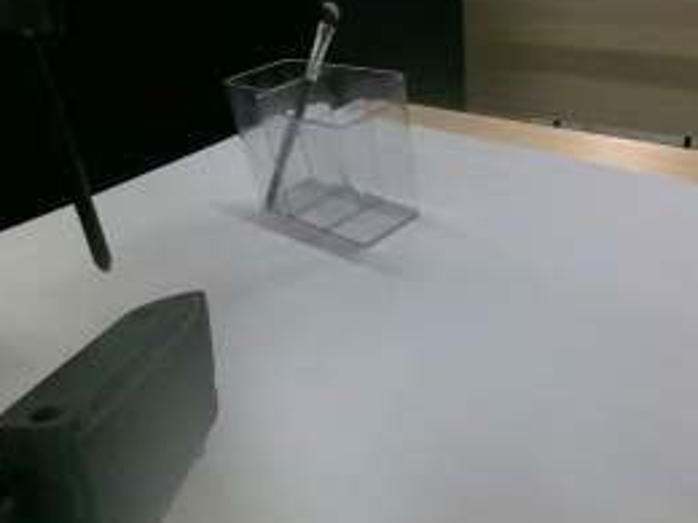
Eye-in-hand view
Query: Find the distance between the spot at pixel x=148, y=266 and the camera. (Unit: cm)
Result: 43.1
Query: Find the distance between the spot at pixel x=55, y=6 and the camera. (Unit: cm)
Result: 22.8
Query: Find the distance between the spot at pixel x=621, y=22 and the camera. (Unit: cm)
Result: 138.9
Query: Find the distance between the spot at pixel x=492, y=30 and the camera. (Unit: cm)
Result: 165.2
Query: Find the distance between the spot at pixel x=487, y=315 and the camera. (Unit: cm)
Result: 31.1
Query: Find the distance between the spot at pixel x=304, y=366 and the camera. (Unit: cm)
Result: 30.7
